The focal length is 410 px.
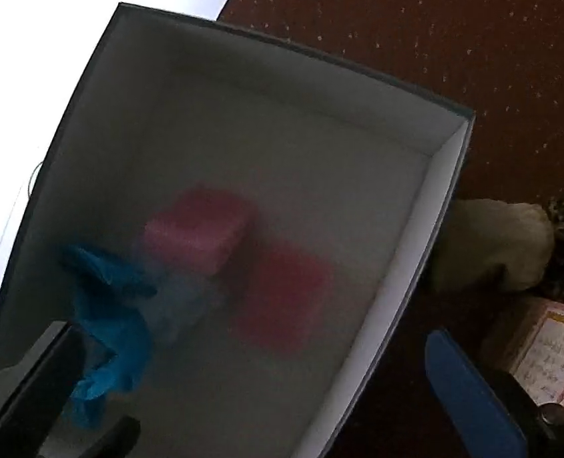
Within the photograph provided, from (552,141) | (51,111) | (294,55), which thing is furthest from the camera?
(51,111)

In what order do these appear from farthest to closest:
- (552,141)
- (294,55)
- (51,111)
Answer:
(51,111), (552,141), (294,55)

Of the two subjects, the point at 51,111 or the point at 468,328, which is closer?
the point at 468,328

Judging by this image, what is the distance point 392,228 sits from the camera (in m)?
0.26

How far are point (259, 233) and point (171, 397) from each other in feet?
0.45

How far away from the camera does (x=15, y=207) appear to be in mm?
974

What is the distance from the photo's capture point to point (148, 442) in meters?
0.27

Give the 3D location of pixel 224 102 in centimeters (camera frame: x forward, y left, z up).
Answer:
(28.6, 4.1, 9.1)

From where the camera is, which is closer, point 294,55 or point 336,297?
point 294,55

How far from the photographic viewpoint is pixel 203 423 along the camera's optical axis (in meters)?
0.27

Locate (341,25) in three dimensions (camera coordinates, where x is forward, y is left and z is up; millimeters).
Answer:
(275, -46, 148)

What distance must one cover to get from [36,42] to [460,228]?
1.35m

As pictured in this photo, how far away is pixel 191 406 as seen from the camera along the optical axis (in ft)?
0.89

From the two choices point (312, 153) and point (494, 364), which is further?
point (312, 153)

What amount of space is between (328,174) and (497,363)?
163 mm

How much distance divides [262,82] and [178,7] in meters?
0.99

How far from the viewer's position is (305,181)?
0.27 meters

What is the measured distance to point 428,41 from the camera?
0.26m

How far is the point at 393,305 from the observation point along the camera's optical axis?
0.613 ft

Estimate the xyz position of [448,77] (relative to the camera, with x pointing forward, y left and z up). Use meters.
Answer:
(0.261, -0.120, 0.105)

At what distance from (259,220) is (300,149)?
0.183 ft

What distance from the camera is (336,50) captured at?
0.903 ft

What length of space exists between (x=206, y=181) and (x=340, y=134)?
9.7cm
